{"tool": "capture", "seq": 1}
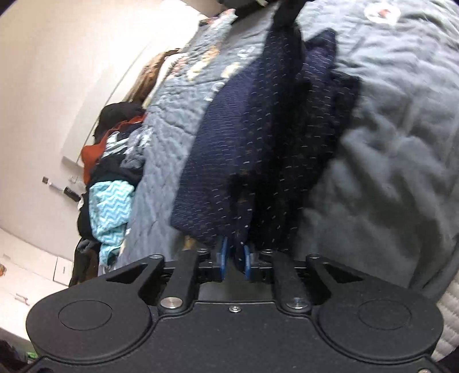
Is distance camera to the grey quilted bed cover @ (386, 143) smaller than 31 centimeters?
yes

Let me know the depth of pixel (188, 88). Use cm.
69.9 centimeters

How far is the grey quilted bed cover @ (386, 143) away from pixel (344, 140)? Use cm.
4.3 centimeters

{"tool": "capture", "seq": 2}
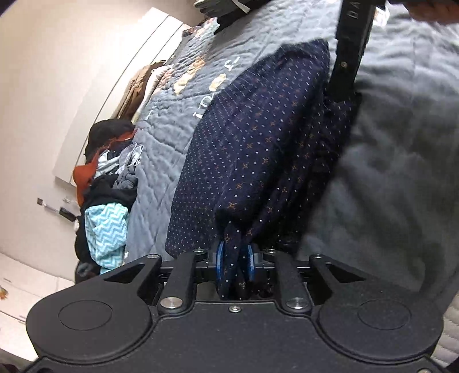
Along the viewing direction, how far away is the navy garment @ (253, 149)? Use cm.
14.9 centimeters

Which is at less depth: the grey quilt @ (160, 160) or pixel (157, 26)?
the grey quilt @ (160, 160)

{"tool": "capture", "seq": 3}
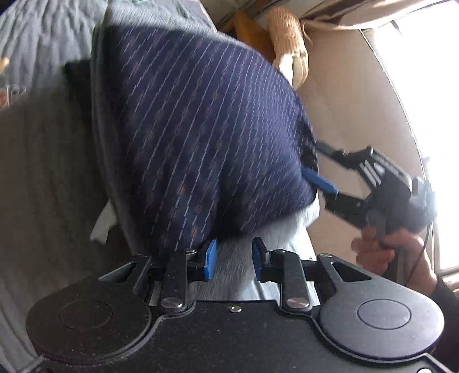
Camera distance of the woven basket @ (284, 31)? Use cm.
71.4 centimeters

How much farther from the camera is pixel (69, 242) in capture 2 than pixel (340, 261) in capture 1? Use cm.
139.0 centimeters

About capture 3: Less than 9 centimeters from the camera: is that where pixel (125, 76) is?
no

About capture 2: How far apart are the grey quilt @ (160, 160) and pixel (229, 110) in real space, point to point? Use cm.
34.2 centimeters

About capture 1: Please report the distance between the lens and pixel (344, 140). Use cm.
17.4 centimeters

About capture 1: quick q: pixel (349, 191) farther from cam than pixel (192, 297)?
yes

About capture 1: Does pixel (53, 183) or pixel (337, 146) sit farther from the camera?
pixel (53, 183)

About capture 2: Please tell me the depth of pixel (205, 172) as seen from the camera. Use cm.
22.3 centimeters

